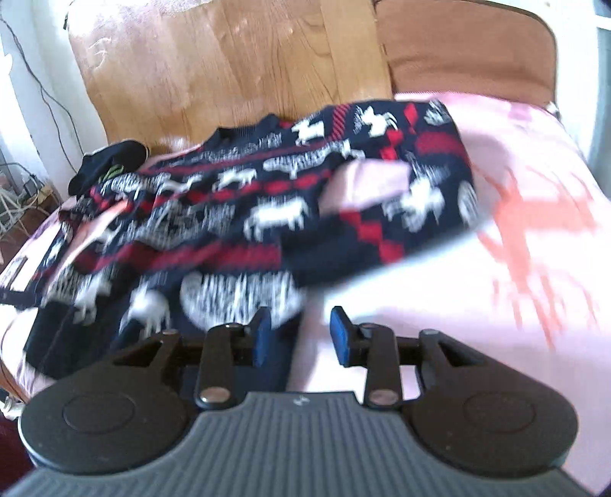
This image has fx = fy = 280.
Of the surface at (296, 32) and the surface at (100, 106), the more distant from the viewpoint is the surface at (100, 106).
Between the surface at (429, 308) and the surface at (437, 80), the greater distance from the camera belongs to the surface at (437, 80).
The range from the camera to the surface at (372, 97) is 0.419 metres.
